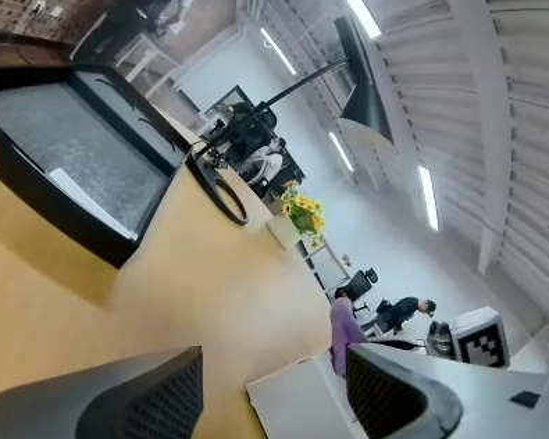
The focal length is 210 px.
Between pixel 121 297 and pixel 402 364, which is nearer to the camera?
pixel 402 364

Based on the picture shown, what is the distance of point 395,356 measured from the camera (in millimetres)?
78

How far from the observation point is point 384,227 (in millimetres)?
4328

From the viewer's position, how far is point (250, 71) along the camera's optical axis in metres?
4.474

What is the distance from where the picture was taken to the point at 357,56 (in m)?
0.383

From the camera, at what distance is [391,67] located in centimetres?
240.9

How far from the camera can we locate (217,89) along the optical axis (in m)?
4.667

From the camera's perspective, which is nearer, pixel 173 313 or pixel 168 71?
pixel 173 313

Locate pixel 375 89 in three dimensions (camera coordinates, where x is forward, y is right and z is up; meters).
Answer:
(0.407, 0.222, 0.294)

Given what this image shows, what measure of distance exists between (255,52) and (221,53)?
776mm

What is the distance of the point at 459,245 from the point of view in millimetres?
3062

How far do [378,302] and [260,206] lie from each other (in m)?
3.566

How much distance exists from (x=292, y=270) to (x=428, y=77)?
2.922 meters

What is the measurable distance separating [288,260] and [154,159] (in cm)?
48.1

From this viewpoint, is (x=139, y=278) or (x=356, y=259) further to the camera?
(x=356, y=259)

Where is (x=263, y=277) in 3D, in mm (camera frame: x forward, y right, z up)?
(408, -23, -115)

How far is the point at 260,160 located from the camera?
2.311 m
